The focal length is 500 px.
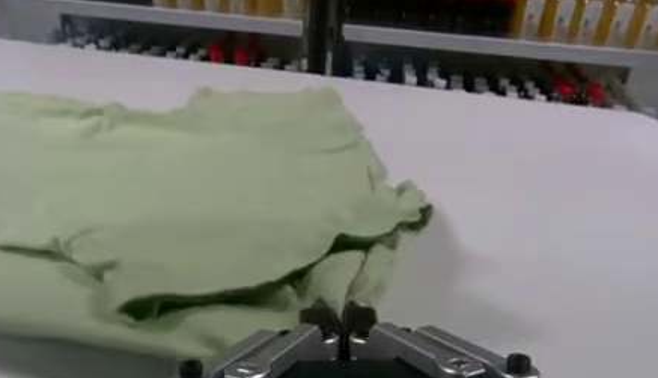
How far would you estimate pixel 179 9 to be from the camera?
1.363 metres

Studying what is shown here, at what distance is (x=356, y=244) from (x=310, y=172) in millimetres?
101

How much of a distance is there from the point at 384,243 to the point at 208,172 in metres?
0.159

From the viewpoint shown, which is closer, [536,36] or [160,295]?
[160,295]

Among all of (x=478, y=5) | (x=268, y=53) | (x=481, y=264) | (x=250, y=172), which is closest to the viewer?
(x=481, y=264)

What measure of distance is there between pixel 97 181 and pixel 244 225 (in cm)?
13.5

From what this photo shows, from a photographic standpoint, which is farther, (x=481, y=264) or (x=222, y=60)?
(x=222, y=60)

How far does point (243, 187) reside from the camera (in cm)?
39.0

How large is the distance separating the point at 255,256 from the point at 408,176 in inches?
7.38

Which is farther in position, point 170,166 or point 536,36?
point 536,36

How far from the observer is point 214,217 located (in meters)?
0.349

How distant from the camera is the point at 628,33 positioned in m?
1.277

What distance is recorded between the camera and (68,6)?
1.388 m

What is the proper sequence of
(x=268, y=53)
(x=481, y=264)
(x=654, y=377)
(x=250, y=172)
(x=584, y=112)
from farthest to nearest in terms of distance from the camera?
(x=268, y=53) → (x=584, y=112) → (x=250, y=172) → (x=481, y=264) → (x=654, y=377)

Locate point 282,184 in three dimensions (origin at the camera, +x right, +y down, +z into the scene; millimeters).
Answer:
(-37, -3, 398)

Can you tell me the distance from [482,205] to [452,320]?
0.144 meters

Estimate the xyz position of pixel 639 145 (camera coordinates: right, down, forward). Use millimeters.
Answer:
(339, -47, 546)

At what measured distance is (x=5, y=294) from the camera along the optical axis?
0.882ft

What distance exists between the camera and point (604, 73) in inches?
58.99

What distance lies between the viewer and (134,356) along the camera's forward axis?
10.18 inches

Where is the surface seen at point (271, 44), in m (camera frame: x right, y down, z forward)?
(-0.180, -0.452, 1.582)

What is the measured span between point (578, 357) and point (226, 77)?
0.513 metres

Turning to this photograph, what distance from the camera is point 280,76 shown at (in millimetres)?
663
